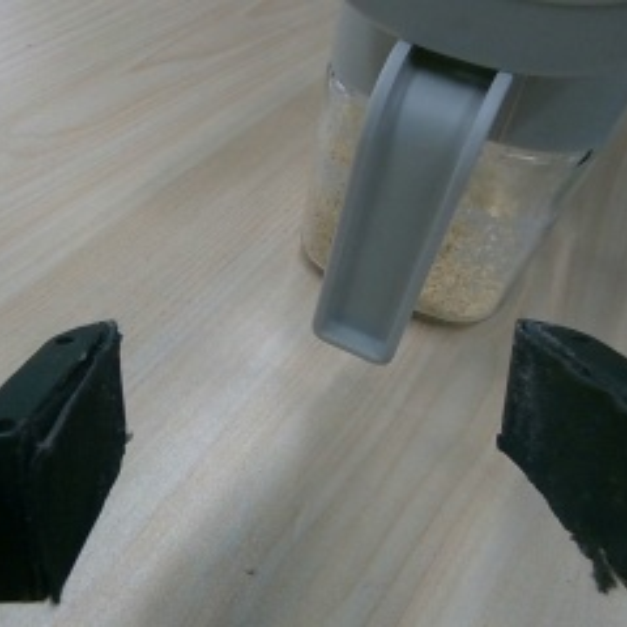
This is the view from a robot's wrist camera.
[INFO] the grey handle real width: 21 mm
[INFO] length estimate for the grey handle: 69 mm
